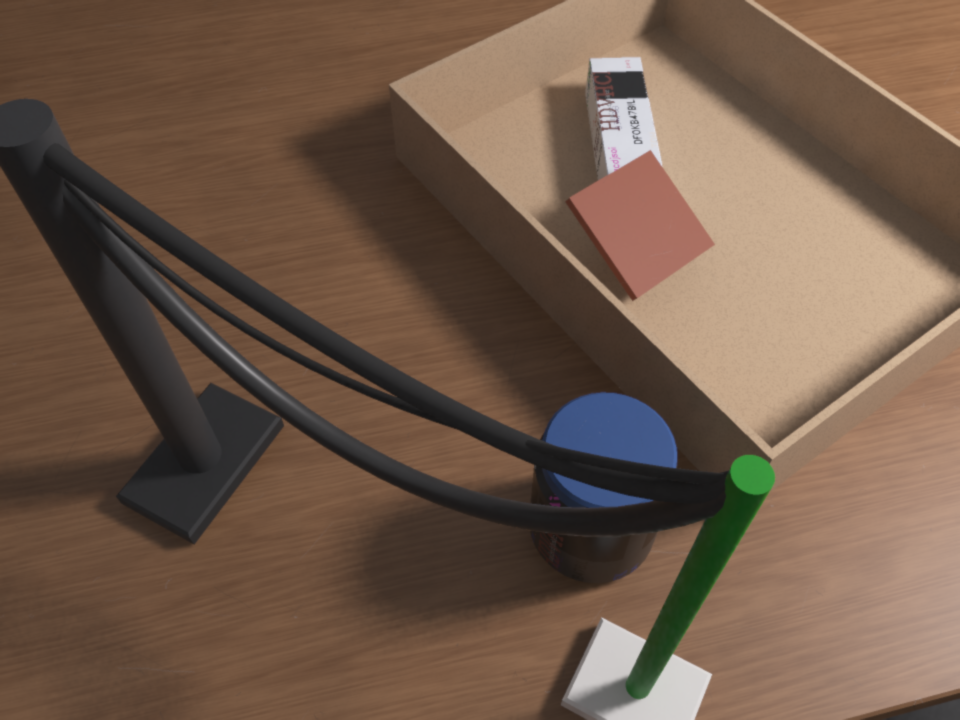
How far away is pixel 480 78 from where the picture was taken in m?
0.751

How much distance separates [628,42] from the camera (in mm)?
840

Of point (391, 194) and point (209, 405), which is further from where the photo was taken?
point (391, 194)

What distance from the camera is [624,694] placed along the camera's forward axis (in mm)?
507

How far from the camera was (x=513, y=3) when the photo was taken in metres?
0.878

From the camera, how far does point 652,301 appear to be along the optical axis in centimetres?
67.4

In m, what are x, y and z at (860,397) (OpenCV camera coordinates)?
(0.231, 0.023, 0.554)

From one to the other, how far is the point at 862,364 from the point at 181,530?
47.1cm

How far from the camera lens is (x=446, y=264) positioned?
0.698m

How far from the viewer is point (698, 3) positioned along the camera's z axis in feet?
2.633

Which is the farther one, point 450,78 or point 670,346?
point 450,78

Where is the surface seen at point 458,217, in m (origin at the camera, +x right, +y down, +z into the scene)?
(-0.017, -0.112, 0.719)

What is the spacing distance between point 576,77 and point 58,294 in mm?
468

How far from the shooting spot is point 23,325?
66.8 centimetres

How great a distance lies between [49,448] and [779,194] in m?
0.575

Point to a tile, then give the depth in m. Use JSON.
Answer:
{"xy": [640, 224], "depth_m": 0.647}

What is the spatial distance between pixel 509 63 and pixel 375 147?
0.132 m

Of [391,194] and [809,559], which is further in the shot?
[391,194]
